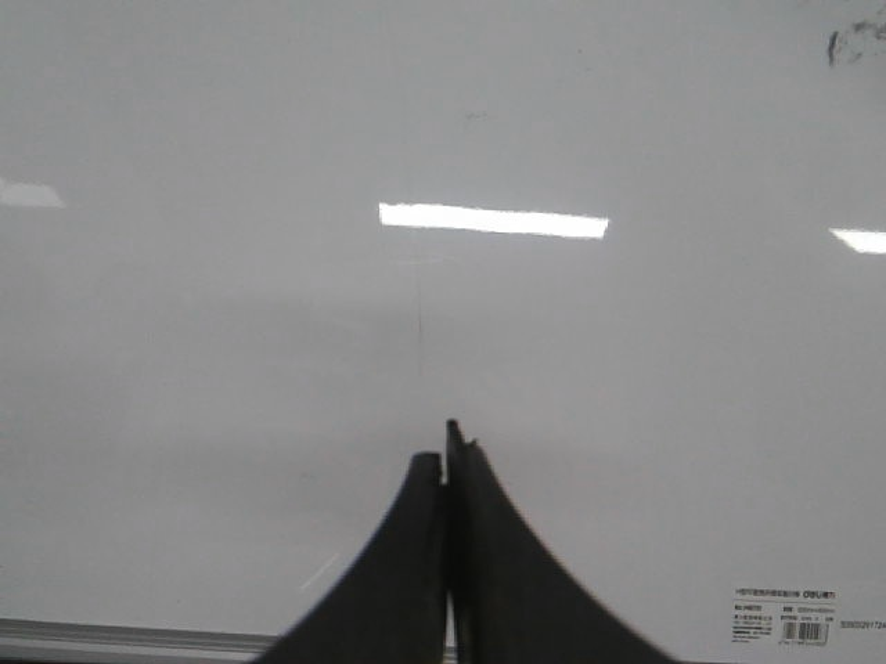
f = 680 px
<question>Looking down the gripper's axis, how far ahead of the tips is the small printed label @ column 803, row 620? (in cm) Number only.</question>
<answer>15.7</answer>
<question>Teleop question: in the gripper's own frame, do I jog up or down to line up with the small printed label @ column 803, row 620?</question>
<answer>down</answer>
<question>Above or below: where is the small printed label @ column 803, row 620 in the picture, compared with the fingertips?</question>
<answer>below</answer>
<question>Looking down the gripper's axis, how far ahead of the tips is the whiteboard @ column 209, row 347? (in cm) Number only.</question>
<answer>18.5</answer>
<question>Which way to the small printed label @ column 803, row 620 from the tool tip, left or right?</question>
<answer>right</answer>
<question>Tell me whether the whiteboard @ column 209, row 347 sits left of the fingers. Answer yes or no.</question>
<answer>yes</answer>
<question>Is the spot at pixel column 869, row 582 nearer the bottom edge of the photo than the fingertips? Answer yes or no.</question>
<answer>yes</answer>
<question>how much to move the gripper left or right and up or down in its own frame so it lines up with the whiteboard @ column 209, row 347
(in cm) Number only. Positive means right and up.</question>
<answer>-10.8, -5.1</answer>
